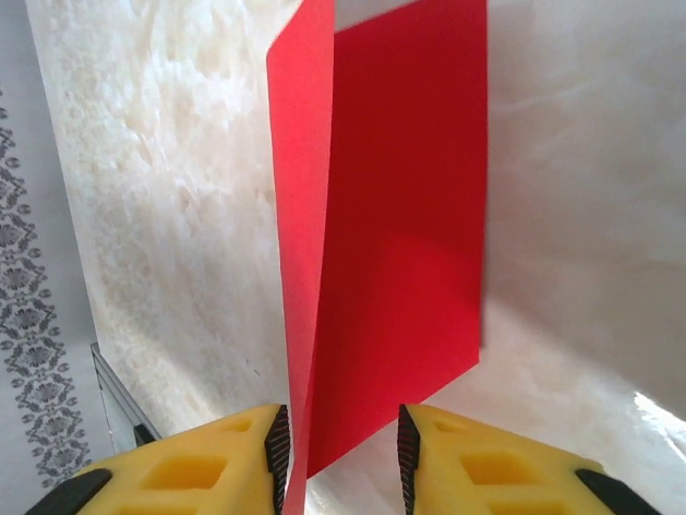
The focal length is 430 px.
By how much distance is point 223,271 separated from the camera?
0.240 metres

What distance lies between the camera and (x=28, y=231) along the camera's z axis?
55.5 cm

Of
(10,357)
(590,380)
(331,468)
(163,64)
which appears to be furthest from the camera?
(10,357)

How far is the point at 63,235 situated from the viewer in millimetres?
583

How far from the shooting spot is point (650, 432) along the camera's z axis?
9.4 cm

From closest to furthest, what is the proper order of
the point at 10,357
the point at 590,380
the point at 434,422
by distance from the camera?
the point at 434,422 < the point at 590,380 < the point at 10,357

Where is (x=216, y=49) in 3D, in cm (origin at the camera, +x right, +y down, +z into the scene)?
(-5.7, -9.4, 19.4)

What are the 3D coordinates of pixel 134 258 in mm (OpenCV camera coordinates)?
(-179, 0, 366)

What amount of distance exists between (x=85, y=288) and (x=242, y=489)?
66.4cm

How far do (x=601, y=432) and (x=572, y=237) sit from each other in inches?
1.90

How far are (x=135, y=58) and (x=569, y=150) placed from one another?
27.0cm

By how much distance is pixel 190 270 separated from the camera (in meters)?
0.276

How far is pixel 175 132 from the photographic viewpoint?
0.246 metres

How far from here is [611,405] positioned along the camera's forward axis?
99mm

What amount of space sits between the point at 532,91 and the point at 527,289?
0.156ft

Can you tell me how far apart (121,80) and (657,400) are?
1.108 ft

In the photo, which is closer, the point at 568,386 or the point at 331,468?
the point at 568,386

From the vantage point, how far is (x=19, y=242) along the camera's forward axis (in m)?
0.551

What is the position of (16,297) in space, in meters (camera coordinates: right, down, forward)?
(-0.435, 0.053, 0.564)

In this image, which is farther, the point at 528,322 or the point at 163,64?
the point at 163,64

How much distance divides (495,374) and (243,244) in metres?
0.138

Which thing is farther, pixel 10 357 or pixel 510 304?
pixel 10 357

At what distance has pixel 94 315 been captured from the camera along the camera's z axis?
22.24 inches
